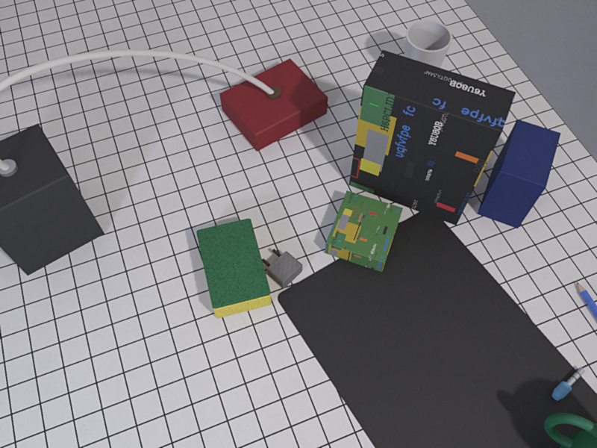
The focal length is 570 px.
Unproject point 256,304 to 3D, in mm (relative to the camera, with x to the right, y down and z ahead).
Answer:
(-50, 96, 675)

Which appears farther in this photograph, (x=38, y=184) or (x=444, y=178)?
(x=444, y=178)

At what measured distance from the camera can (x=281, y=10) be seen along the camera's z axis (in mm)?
961

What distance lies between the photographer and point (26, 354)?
65.9 cm

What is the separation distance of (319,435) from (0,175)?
452 mm

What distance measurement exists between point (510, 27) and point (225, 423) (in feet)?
6.47

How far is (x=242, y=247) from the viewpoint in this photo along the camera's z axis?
0.69m

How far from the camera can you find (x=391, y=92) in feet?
1.99

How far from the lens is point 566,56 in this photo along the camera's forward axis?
80.16 inches

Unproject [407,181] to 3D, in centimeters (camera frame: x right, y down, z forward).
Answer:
(13.8, -5.4, 71.6)

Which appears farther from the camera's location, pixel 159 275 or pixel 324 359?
pixel 159 275

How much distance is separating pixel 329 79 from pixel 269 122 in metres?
0.15

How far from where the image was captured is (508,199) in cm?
70.7

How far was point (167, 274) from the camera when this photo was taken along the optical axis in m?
0.71

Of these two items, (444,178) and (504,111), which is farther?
(444,178)

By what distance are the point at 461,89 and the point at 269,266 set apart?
0.989 feet

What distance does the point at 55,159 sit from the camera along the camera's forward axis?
2.080ft

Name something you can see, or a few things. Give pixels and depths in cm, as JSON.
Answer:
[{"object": "charger", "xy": [283, 268], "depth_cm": 69.3}, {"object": "plug", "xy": [566, 385], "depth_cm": 63.0}, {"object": "box", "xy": [363, 231], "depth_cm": 71.1}]
